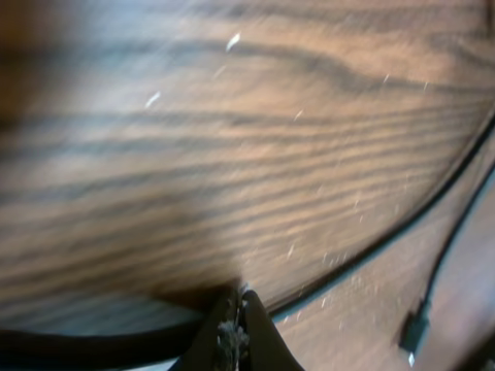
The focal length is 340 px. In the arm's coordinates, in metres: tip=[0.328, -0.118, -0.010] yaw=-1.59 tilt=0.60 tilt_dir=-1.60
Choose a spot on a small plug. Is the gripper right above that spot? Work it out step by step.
Small plug: pixel (417, 325)
Spot straight below the gripper: (233, 298)
Error right in the image ≈ 0.140 m
Error up in the image ≈ -0.100 m
Image right, in the arm's axes = (cos(yaw), sin(yaw)) = (cos(-1.59), sin(-1.59)) = (-0.019, -1.000)
Image up, in the arm's axes = (-sin(yaw), cos(yaw)) = (1.000, -0.019)
Move = error right · image right + error up · image up = 0.140 · (-0.019, -1.000) + (-0.100) · (1.000, -0.019) = (-0.103, -0.138) m
Target = tip + move = (0.328, -0.118) + (-0.103, -0.138) = (0.225, -0.256) m
Distance to move = √((-0.103)² + (-0.138)²) = 0.172 m
Lined up (within 0.02 m)? 0.172 ≥ 0.02, so no
